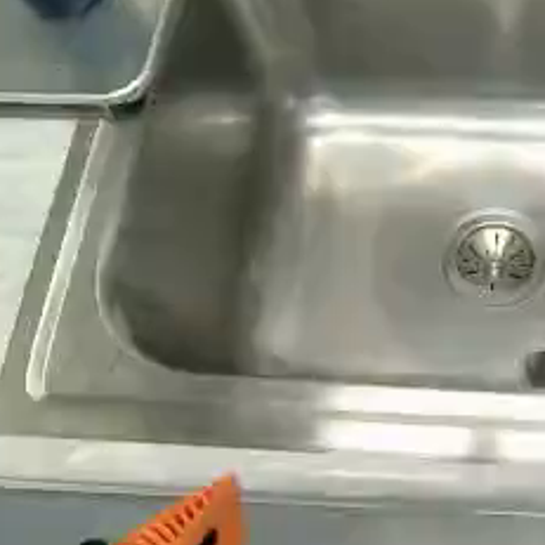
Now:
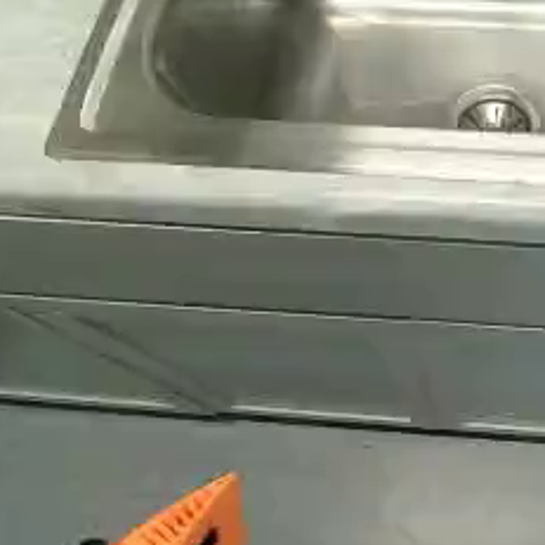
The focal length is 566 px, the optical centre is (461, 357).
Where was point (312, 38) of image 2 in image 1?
[289, 162]
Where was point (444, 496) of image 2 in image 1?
out of view
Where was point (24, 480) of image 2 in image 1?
out of view
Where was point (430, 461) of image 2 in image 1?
[429, 540]
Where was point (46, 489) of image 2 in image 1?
out of view
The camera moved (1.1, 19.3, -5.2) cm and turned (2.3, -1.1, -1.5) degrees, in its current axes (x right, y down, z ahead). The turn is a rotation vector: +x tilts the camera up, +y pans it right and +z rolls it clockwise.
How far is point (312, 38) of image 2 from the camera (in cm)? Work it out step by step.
Match in image 1: (289, 162)
Lens distortion: small
Without the rotation = (289, 162) rotated by (-2.3, 1.1, 1.5) degrees = (308, 184)
Shift in y = 184 - 38 = 146 px
Pixels from centre = 184 - 357 = -173 px
Depth = (focal length * move down - pixels from centre * move ahead) / shift = (566 * 19.3 - (-173) * (-5.2)) / 146 = (10923.8 - 899.6) / 146 = 10024.2 / 146 = 68.7 cm
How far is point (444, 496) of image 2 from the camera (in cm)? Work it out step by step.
Match in image 1: out of view, so can't triangulate
Depth: about 112.5 cm
